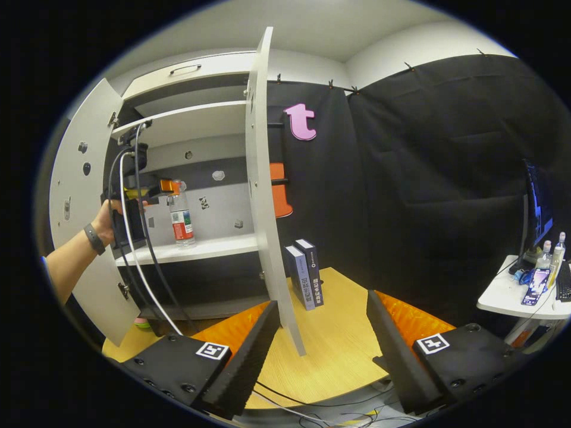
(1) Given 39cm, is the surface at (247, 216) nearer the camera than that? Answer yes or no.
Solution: no
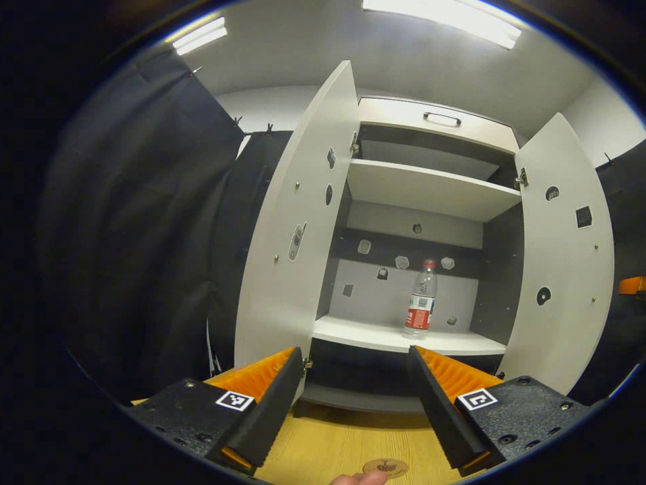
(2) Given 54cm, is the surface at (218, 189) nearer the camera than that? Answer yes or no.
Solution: no
